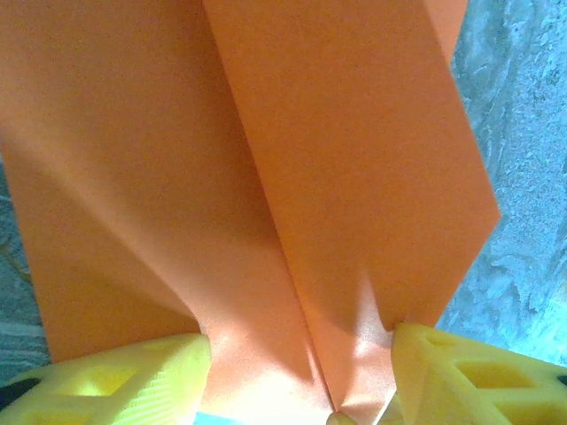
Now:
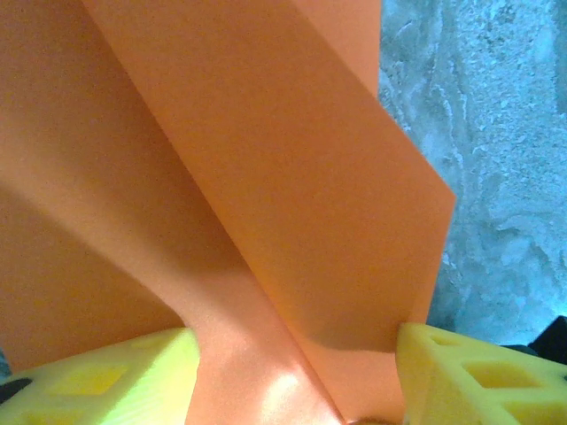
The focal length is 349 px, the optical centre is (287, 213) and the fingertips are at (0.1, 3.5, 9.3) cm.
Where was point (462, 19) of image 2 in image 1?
[522, 72]
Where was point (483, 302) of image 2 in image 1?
[463, 328]
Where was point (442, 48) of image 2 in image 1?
[501, 94]
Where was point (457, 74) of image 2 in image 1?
[504, 120]
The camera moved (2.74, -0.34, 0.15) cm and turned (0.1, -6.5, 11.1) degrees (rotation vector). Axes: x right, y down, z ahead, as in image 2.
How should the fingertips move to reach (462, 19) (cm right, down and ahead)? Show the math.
In image 1: (522, 72)
Lens distortion: small
Corrected for the turn = (522, 72) rotated by (-0.1, 6.5, -11.1) degrees = (548, 11)
Disparity in x = 548 - 462 = 86 px
Pixels from centre = 548 - 287 = 261 px
Depth = (focal length × move right - pixels from centre × move ahead) / disparity = (349 × 2.74 - 261 × 0.15) / 86 = (956.26 - 39.15) / 86 = 917.11 / 86 = 10.7 cm
Right of the camera = (x - centre x) × depth / focal length = (462 - 287) × 10.7 / 349 = 5.4 cm
Down from the camera = (y - centre y) × depth / focal length = (19 - 213) × 10.7 / 349 = -5.9 cm
Offset = (right, down, depth) - fingertips = (5.4, -5.9, 10.7) - (0.1, 3.5, 9.3) = (5.3, -9.4, 1.4) cm
Is that point where the fingertips would close? no
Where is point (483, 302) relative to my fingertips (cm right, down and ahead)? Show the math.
In image 1: (463, 328)
Lens distortion: small
Corrected for the turn = (463, 328) rotated by (-0.1, 6.5, -11.1) degrees = (537, 294)
Disparity in x = 537 - 483 = 54 px
Pixels from centre = 537 - 287 = 250 px
Depth = (focal length × move right - pixels from centre × move ahead) / disparity = (349 × 2.74 - 250 × 0.15) / 54 = (956.26 - 37.5) / 54 = 918.76 / 54 = 17.0 cm
Right of the camera = (x - centre x) × depth / focal length = (483 - 287) × 17.0 / 349 = 9.5 cm
Down from the camera = (y - centre y) × depth / focal length = (302 - 213) × 17.0 / 349 = 4.3 cm
Offset = (right, down, depth) - fingertips = (9.5, 4.3, 17.0) - (0.1, 3.5, 9.3) = (9.4, 0.8, 7.7) cm
Is that point where the fingertips would close? no
